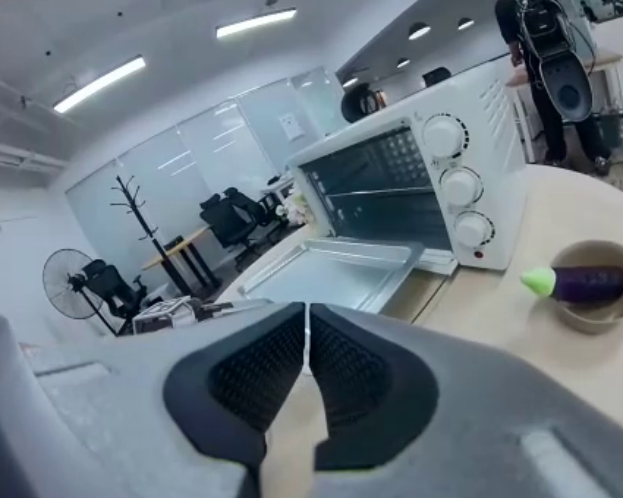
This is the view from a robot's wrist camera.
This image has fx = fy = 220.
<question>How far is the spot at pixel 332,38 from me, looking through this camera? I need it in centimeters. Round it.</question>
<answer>That's 311 centimeters.</answer>
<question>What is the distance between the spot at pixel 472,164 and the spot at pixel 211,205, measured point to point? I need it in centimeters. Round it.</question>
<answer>It's about 359 centimeters.</answer>
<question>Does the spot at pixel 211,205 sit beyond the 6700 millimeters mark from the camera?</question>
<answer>No</answer>
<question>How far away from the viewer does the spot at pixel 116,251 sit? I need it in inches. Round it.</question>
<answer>I'd say 117 inches.</answer>
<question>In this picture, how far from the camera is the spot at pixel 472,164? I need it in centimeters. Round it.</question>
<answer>About 20 centimeters.</answer>
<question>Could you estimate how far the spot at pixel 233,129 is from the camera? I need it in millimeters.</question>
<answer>The spot at pixel 233,129 sits about 3370 millimeters away.</answer>
